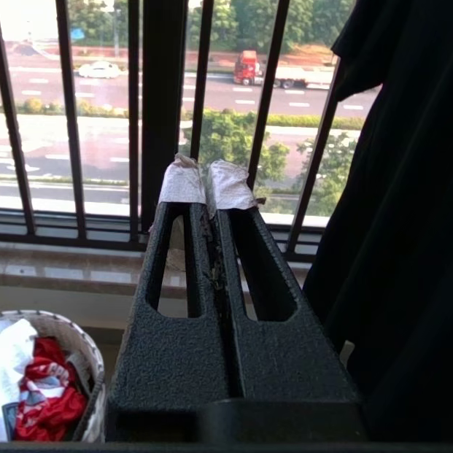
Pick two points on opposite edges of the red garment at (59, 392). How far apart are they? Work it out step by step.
Real size ≈ 8.3 cm
Opposite edges: (19, 387), (83, 395)
Size in the image = sqrt((83 - 19)^2 + (395 - 387)^2) = 64 px
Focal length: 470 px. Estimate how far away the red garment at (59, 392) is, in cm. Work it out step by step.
Depth = focal length * real size / size in the image = 470 * 8.3 / 64 = 61.0 cm
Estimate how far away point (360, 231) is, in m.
0.51
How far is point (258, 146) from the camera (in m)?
1.10
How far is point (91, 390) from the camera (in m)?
0.65
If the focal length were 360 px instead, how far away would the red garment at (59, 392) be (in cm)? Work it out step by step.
Depth = focal length * real size / size in the image = 360 * 8.3 / 64 = 46.7 cm
